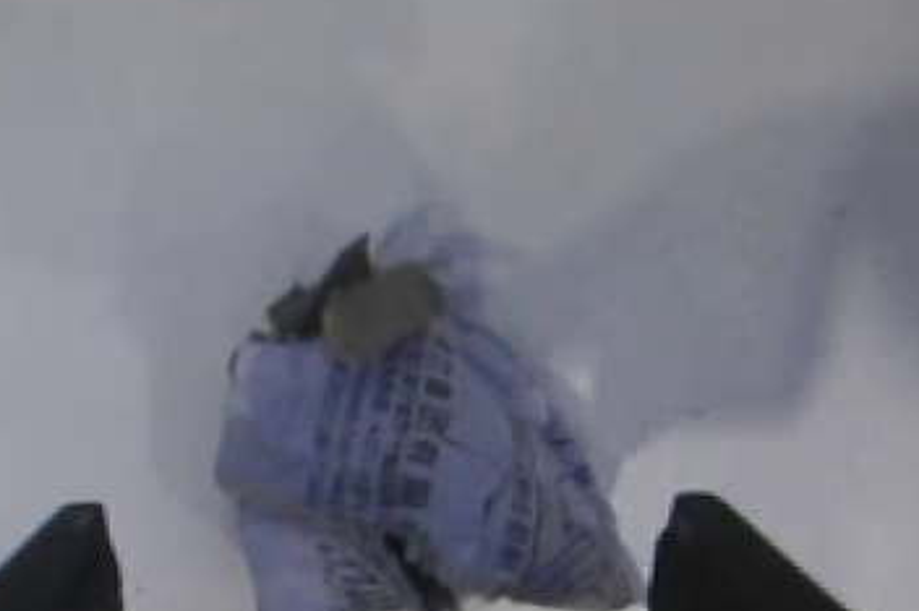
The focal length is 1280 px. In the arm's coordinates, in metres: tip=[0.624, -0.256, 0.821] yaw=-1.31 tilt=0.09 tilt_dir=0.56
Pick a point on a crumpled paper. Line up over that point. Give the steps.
Crumpled paper: pixel (416, 476)
Where the gripper would land: (378, 530)
Gap right in the picture ≈ 0.003 m
Gap up in the picture ≈ 0.005 m
Picture right, in the arm's axes = (cos(yaw), sin(yaw)) = (cos(-1.31), sin(-1.31)) = (0.258, -0.966)
Picture up, in the arm's axes = (-sin(yaw), cos(yaw)) = (0.966, 0.258)
Move = gap right × picture right + gap up × picture up = 0.003 × (0.258, -0.966) + 0.005 × (0.966, 0.258) = (0.006, -0.002) m
Target = tip + move = (0.624, -0.256) + (0.006, -0.002) = (0.630, -0.258) m
Distance to move = √(0.006² + (-0.002)²) = 0.006 m
Lined up before moving (within 0.02 m)? 0.006 < 0.02, so yes
